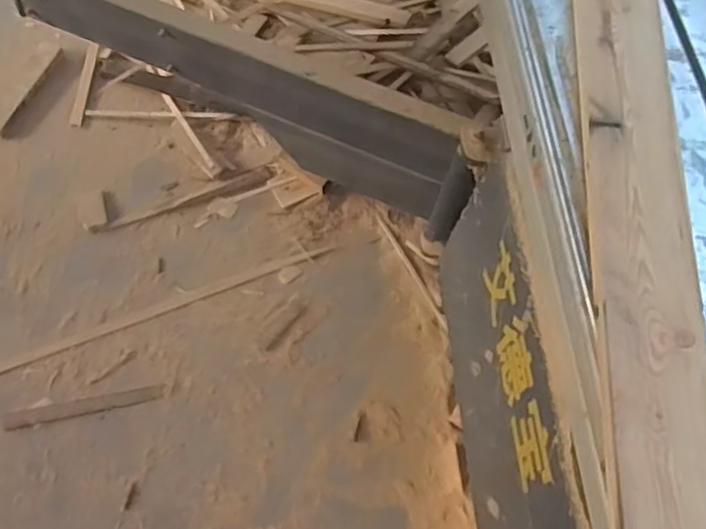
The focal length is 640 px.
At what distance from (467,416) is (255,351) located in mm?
532

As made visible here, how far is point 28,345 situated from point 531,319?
1.173m

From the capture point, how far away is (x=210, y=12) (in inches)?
80.77

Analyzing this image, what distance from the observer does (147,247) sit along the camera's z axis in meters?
1.691

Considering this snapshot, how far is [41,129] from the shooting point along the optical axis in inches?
69.73

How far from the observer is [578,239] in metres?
0.888

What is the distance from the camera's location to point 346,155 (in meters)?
1.669

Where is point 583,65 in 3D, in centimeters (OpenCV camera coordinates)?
(35.6, -30.9, 101.3)

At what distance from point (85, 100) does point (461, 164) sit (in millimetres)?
1129

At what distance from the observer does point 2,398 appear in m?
1.459

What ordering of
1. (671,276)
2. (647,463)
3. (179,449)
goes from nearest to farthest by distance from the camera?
(647,463) → (671,276) → (179,449)

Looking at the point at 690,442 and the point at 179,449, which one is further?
the point at 179,449

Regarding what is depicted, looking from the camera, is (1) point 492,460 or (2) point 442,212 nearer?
(1) point 492,460

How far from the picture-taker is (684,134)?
0.987m

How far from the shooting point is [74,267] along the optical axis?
163.8 cm

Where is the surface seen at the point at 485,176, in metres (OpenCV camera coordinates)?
(0.270, -0.179, 1.325)

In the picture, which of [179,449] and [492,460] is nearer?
[492,460]

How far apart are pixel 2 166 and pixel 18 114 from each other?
18.1cm

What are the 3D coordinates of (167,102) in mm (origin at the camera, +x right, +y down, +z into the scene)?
(-543, -475, 1872)

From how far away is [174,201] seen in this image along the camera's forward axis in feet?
5.789

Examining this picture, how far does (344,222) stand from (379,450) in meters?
0.626

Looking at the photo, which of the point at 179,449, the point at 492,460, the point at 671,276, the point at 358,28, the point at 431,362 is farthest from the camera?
the point at 358,28

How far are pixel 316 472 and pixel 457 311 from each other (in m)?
0.500
